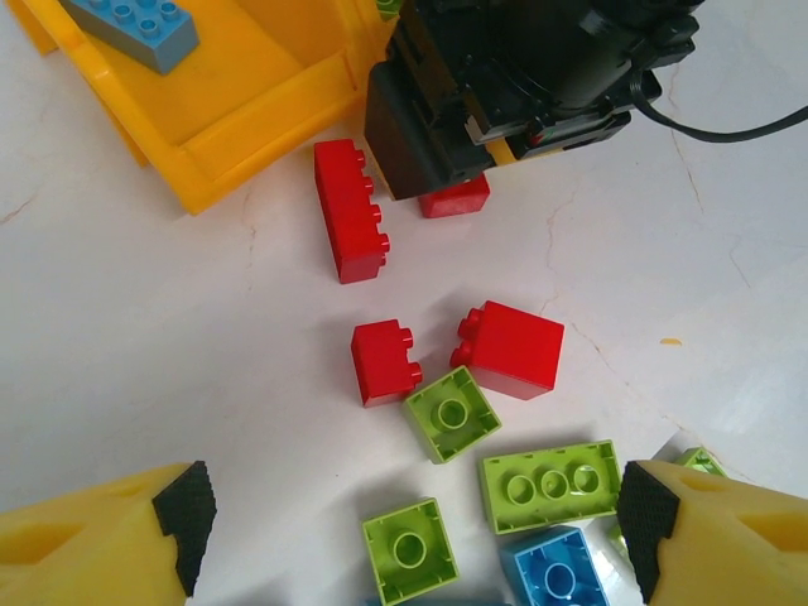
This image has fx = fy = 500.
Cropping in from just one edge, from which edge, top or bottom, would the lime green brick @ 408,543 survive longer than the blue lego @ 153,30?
top
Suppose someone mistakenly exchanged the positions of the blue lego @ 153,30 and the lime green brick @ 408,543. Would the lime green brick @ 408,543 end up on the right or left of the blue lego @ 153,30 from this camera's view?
left
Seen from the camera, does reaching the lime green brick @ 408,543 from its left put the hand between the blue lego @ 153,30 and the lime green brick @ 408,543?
yes
